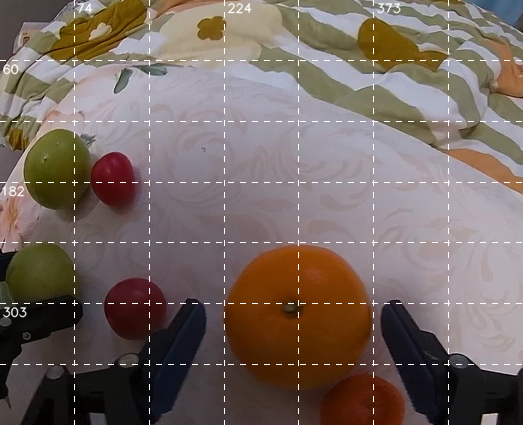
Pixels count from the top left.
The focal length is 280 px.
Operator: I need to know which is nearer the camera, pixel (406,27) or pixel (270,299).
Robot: pixel (270,299)
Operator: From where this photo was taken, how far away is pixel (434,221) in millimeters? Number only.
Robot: 135
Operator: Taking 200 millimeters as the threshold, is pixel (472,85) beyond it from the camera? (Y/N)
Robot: Y
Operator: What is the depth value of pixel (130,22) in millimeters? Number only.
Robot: 612
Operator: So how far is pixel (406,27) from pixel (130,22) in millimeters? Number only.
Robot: 741
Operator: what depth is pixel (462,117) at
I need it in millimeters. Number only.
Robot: 319
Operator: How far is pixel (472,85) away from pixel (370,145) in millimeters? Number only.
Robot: 379
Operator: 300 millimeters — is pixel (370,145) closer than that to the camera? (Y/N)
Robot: Y
